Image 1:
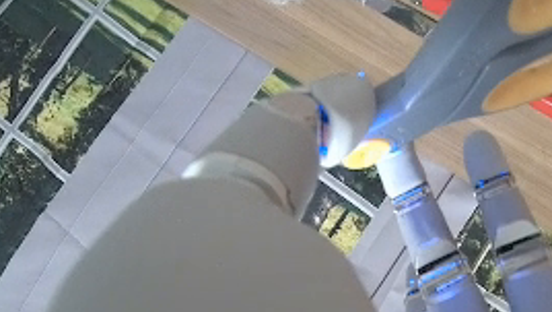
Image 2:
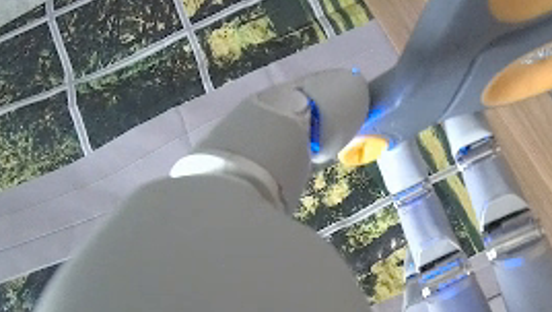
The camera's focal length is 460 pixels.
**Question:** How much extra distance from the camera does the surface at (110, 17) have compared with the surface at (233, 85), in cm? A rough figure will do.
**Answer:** about 14 centimetres

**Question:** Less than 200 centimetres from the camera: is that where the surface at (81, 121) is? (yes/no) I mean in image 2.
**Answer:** yes

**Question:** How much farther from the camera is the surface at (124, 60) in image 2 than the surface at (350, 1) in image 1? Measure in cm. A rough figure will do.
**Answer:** 45 centimetres

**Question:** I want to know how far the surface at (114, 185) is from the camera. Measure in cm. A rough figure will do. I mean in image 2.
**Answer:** about 74 centimetres

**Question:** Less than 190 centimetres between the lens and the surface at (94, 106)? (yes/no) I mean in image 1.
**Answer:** yes

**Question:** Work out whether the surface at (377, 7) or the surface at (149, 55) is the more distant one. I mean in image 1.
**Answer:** the surface at (149, 55)

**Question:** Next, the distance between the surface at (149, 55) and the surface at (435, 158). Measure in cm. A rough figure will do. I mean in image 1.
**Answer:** about 44 centimetres

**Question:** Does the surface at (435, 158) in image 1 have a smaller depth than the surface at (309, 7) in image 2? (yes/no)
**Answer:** yes

